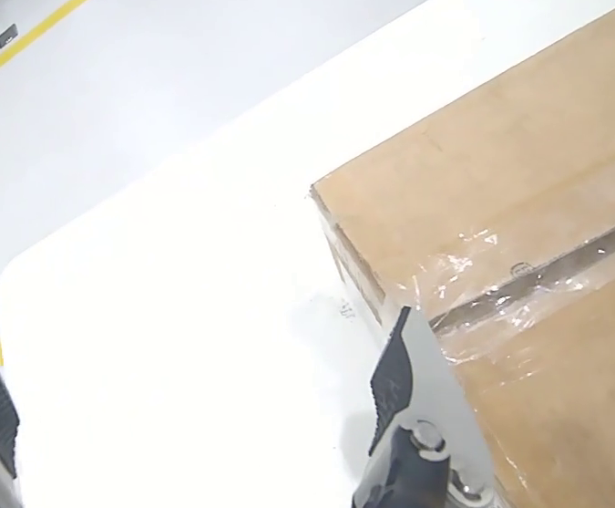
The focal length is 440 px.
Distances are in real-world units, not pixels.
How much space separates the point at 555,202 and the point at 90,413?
43.3cm

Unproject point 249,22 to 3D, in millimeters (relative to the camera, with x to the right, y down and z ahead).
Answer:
(-193, -782, 1516)

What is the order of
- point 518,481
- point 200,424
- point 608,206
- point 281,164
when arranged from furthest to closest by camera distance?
point 281,164
point 200,424
point 608,206
point 518,481

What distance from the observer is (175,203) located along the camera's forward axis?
50.9 centimetres

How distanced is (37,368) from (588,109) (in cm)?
53.4

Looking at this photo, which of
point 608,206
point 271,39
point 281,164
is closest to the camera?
point 608,206

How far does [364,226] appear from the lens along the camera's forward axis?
271mm

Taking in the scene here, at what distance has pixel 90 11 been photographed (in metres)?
1.766

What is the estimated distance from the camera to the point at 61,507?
1.251 feet

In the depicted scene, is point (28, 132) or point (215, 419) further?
point (28, 132)

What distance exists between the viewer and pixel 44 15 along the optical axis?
6.051 ft

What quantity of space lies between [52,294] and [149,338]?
159 mm

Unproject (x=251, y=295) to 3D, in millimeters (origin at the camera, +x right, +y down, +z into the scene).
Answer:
(-56, 42, 449)

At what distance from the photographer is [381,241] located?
265 mm

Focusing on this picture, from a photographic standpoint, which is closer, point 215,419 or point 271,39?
point 215,419

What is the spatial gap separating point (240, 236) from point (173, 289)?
9.4 centimetres

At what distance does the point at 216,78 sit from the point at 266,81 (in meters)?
0.178

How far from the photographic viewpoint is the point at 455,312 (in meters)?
0.236

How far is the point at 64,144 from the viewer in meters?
1.457

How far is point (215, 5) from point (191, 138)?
1.938 feet

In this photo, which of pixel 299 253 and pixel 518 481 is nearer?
pixel 518 481

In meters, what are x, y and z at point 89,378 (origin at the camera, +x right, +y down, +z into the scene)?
(-0.236, 0.138, 0.434)

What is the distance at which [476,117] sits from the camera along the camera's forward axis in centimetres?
29.1
